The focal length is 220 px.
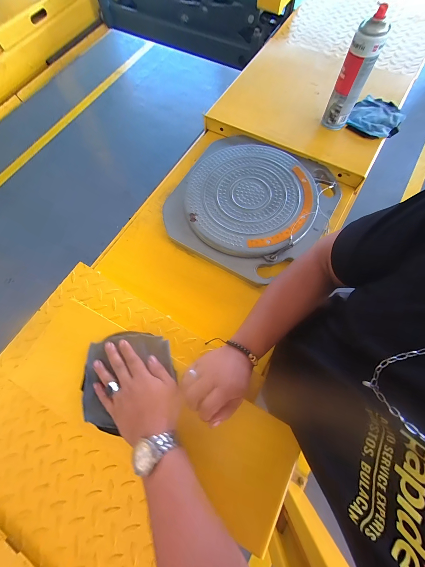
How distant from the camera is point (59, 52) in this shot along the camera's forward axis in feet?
3.617

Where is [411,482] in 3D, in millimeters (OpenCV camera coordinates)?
(143, 143, 159)

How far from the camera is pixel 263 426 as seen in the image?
0.356 m

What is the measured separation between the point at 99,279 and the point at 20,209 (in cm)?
218.9

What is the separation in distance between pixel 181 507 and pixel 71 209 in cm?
250.9

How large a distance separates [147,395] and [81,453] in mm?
194

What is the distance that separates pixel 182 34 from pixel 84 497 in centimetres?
162.5

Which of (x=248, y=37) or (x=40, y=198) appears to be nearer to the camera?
(x=248, y=37)

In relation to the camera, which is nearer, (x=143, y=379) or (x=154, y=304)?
(x=143, y=379)

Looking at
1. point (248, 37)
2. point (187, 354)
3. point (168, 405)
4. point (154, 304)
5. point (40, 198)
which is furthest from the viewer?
point (40, 198)

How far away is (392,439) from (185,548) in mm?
257

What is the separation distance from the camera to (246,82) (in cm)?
72.7

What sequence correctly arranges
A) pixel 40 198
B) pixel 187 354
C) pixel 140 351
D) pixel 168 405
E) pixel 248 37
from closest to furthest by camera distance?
1. pixel 168 405
2. pixel 140 351
3. pixel 187 354
4. pixel 248 37
5. pixel 40 198

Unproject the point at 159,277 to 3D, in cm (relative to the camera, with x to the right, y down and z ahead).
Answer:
(-13.3, -1.5, 55.7)

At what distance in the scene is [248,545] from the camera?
31.0 centimetres

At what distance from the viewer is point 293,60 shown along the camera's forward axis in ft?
2.411

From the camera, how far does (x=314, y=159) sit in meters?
0.596

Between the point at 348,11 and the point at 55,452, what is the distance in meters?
1.441

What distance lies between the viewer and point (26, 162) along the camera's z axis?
76.61 inches

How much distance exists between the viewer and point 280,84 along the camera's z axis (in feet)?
2.372

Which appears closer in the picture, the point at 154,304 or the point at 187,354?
the point at 187,354

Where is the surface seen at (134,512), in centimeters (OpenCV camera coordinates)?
(-12.9, 37.9, 36.6)

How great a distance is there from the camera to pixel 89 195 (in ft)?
7.224
